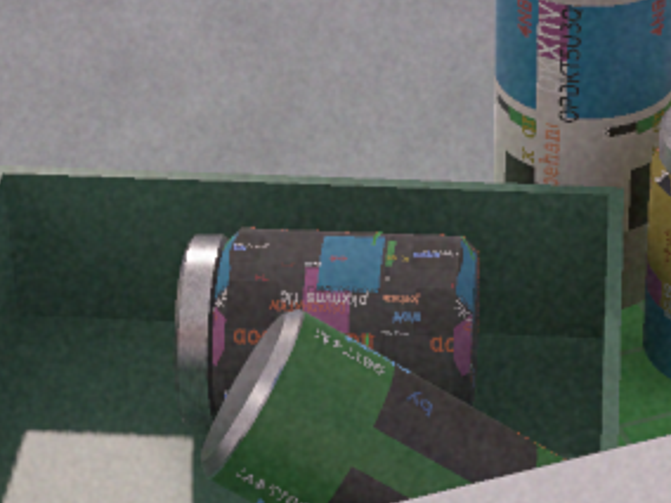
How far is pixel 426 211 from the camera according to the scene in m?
1.093

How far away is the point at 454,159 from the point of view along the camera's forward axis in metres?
1.610

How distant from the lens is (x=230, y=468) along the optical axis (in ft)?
2.961

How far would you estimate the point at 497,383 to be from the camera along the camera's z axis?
109.7 cm

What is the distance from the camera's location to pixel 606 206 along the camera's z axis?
42.63 inches

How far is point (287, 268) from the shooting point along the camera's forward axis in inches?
40.44

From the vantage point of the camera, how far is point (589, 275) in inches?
43.41

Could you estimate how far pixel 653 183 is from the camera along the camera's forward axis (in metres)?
1.060
